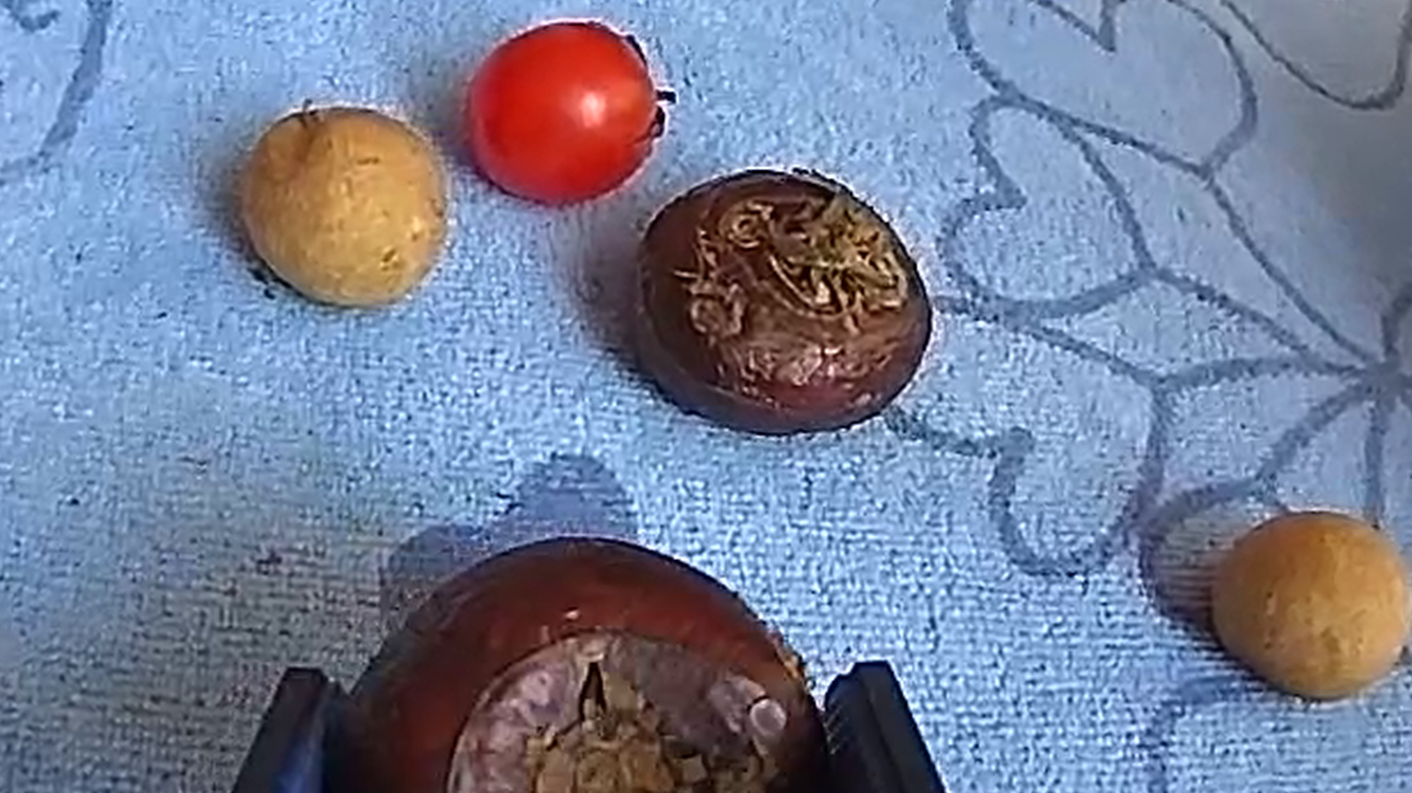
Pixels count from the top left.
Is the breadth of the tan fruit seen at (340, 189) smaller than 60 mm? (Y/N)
Y
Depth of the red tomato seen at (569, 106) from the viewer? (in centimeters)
It's roughly 19.6 cm from the lens.
